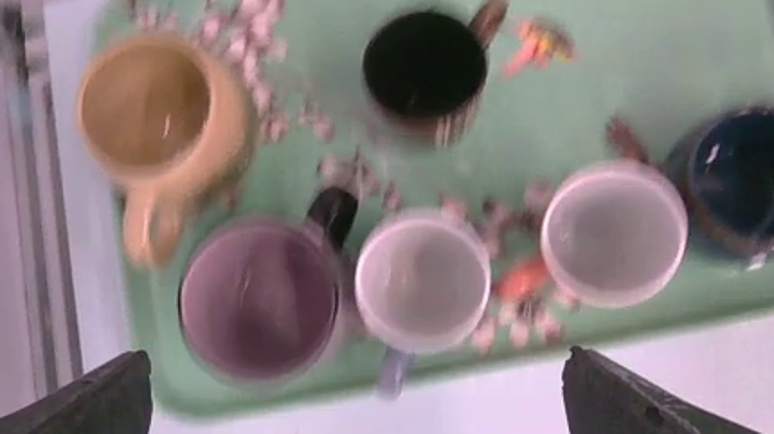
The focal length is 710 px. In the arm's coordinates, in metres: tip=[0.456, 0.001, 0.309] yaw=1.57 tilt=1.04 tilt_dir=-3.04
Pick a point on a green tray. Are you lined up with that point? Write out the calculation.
Green tray: pixel (720, 18)
Going straight down, the gripper lands at: (445, 381)
Error right in the image ≈ 0.177 m
Error up in the image ≈ 0.222 m
Image right, in the arm's axes = (cos(yaw), sin(yaw)) = (cos(1.57), sin(1.57)) = (0.001, 1.000)
Image up, in the arm's axes = (-sin(yaw), cos(yaw)) = (-1.000, 0.001)
Move = error right * image right + error up * image up = 0.177 * (0.001, 1.000) + 0.222 * (-1.000, 0.001) = (-0.222, 0.177) m
New position = tip + move = (0.456, 0.001) + (-0.222, 0.177) = (0.234, 0.178) m
Distance to move = sqrt((-0.222)^2 + 0.177^2) = 0.284 m
Lined up (within 0.02 m)? 0.284 >= 0.02, so no
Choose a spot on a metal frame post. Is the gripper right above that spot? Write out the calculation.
Metal frame post: pixel (38, 207)
Going straight down, the gripper lands at: (445, 381)
Error right in the image ≈ -0.297 m
Error up in the image ≈ 0.129 m
Image right, in the arm's axes = (cos(yaw), sin(yaw)) = (cos(1.57), sin(1.57)) = (0.001, 1.000)
Image up, in the arm's axes = (-sin(yaw), cos(yaw)) = (-1.000, 0.001)
Move = error right * image right + error up * image up = -0.297 * (0.001, 1.000) + 0.129 * (-1.000, 0.001) = (-0.129, -0.297) m
New position = tip + move = (0.456, 0.001) + (-0.129, -0.297) = (0.327, -0.296) m
Distance to move = sqrt((-0.129)^2 + (-0.297)^2) = 0.324 m
Lined up (within 0.02 m)? 0.324 >= 0.02, so no
